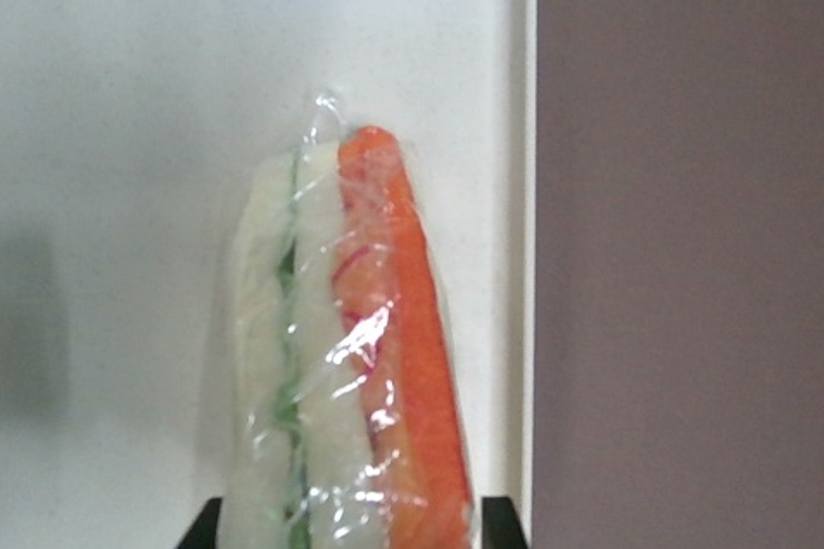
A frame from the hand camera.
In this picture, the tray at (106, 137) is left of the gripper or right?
Pretty sure it's left.

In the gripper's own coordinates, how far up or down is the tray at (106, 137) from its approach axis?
Shift 0.092 m up.

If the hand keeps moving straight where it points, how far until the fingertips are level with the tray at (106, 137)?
Estimated 0.043 m.

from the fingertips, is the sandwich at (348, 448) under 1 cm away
No

